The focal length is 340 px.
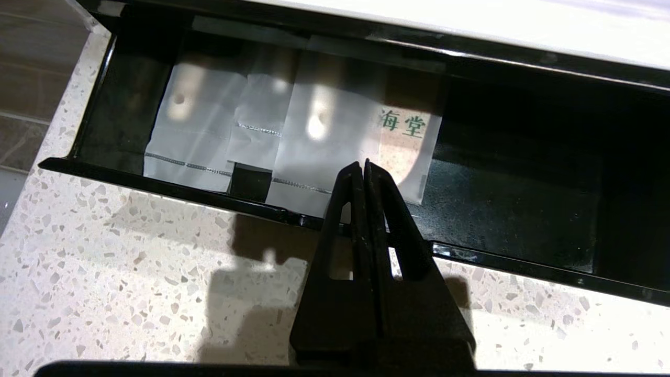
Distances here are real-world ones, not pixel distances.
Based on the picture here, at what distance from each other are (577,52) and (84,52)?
220mm

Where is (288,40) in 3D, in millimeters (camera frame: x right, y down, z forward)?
(-15, -51, 114)

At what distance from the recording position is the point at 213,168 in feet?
0.481

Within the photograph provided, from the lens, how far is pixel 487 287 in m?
0.149

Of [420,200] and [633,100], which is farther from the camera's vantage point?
[420,200]

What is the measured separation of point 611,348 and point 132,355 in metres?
0.207

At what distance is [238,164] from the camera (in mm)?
144

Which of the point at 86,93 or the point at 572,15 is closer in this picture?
the point at 572,15

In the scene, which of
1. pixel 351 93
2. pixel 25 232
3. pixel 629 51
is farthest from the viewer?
pixel 25 232

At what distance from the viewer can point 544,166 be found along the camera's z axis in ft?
0.502

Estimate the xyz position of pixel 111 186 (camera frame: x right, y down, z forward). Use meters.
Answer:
(-0.109, -0.003, 0.166)

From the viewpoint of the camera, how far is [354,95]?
0.456ft

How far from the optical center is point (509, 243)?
0.150 metres

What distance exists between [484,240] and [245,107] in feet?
0.390

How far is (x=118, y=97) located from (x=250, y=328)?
0.111 m

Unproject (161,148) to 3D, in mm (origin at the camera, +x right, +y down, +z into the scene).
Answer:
(-76, -20, 150)

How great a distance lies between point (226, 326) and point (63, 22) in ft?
0.591

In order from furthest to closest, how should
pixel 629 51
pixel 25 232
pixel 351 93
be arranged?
1. pixel 25 232
2. pixel 351 93
3. pixel 629 51

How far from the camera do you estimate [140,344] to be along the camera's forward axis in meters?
0.151

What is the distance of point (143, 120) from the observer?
0.149 m

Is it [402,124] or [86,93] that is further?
[86,93]

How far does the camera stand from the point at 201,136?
149mm

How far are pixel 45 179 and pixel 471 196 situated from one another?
20.5 cm
